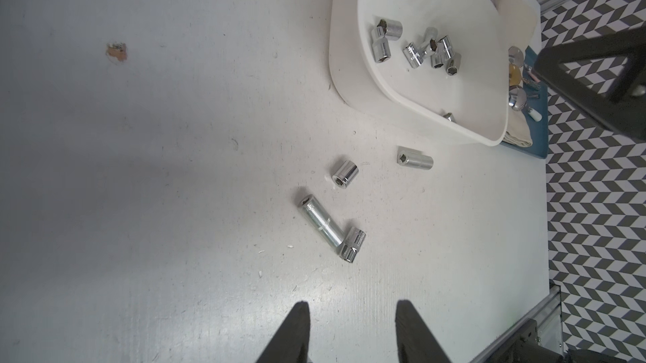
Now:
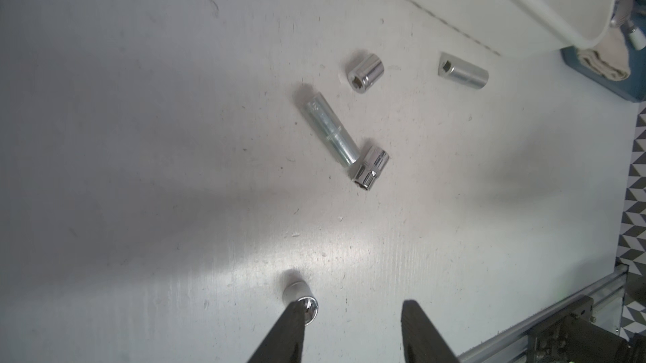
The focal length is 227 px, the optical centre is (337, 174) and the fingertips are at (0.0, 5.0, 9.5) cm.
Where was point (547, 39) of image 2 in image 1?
[468, 141]
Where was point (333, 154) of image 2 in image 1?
[323, 237]
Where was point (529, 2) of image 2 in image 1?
[452, 128]
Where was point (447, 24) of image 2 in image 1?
[400, 127]
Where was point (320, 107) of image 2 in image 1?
[314, 207]
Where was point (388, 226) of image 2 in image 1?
[367, 287]
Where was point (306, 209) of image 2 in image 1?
[302, 285]
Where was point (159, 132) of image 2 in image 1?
[190, 242]
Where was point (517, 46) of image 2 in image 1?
[450, 142]
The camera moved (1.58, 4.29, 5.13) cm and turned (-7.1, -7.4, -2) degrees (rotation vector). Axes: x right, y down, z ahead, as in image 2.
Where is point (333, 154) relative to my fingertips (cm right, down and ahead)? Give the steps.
Same point in image 1: (323, 237)
Lens distortion: small, but non-square pixels can throw off triangulation
Estimated depth ≈ 16.8 cm
Right of the camera = (x - centre x) * depth / focal length = (333 - 337) * 16.8 / 227 = -0.3 cm
Down from the camera = (y - centre y) * depth / focal length = (154 - 174) * 16.8 / 227 = -1.5 cm
Offset = (right, down, depth) - fingertips = (-0.3, -1.5, 16.8) - (0.0, 5.0, 9.5) = (-0.3, -6.5, 7.3) cm
Would the fingertips close on that exact spot? no
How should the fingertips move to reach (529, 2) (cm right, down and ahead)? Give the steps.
Same point in image 1: (452, 128)
Lens distortion: small
With the camera's turn undone = (452, 128) rotated by (7.1, 7.4, 2) degrees = (499, 98)
Parallax in y = 98 - 2 = 96 px
Pixels from centre = 98 - 174 = -76 px
Depth = (focal length * move down - pixels from centre * move ahead) / parallax = (227 * 4.29 - (-76) * 5.13) / 96 = (973.83 - (-389.88)) / 96 = 1363.71 / 96 = 14.2 cm
Right of the camera ≈ 12.0 cm
Down from the camera ≈ -10.2 cm
Offset = (right, down, depth) - fingertips = (12.0, -10.2, 14.2) - (0.0, 5.0, 9.5) = (12.0, -15.2, 4.7) cm
Would the fingertips close on that exact spot? no
